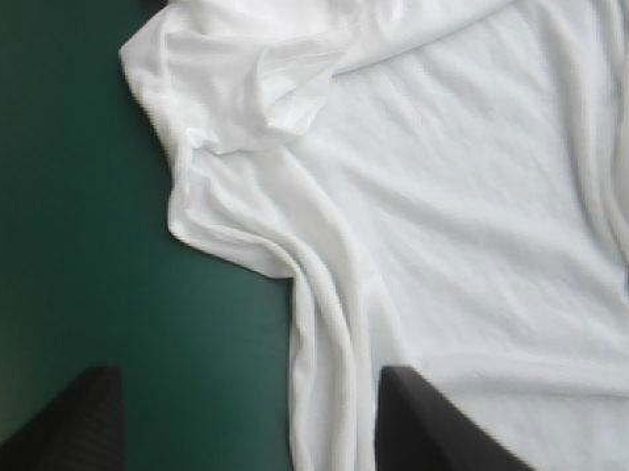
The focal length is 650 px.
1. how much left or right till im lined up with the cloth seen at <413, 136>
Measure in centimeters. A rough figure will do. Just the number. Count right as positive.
10
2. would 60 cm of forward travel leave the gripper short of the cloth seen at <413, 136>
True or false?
false
